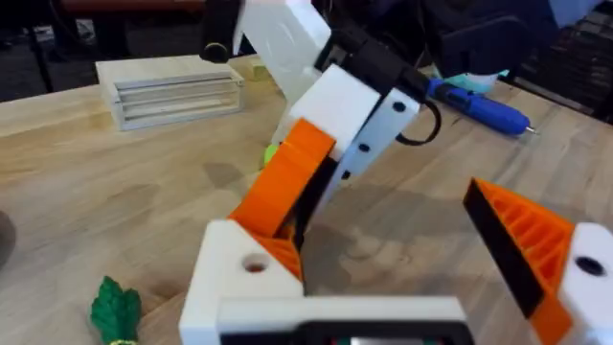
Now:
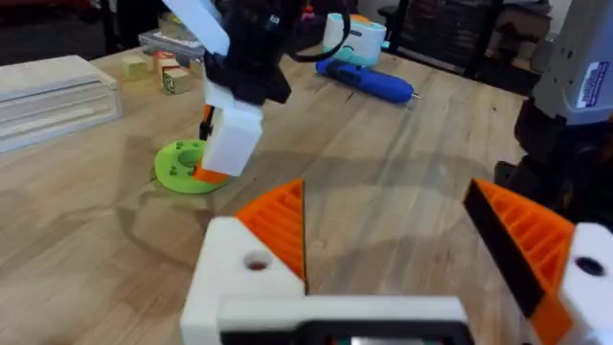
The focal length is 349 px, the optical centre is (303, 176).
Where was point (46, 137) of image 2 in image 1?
[182, 119]
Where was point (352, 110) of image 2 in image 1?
[458, 135]
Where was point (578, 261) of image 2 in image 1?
on the gripper
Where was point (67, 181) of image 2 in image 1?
[194, 158]
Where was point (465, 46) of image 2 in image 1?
[598, 84]
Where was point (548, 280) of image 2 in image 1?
on the gripper
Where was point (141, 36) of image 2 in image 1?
hidden
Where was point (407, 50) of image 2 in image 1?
[527, 82]
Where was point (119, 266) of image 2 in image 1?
hidden
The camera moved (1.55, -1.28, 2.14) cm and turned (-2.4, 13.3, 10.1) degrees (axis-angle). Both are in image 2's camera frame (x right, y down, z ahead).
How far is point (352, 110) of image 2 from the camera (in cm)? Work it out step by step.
Same point in image 1: (458, 135)
Lens distortion: small
With the camera's turn undone = (458, 135) rotated by (2.4, -13.3, -10.1) degrees = (360, 105)
Disparity in x = 360 - 352 = 8 px, too small to triangulate
Depth ≈ 63.3 cm
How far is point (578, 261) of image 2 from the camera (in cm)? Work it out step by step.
Same point in image 1: it moves with the camera, so can't triangulate
Depth ≈ 14.1 cm
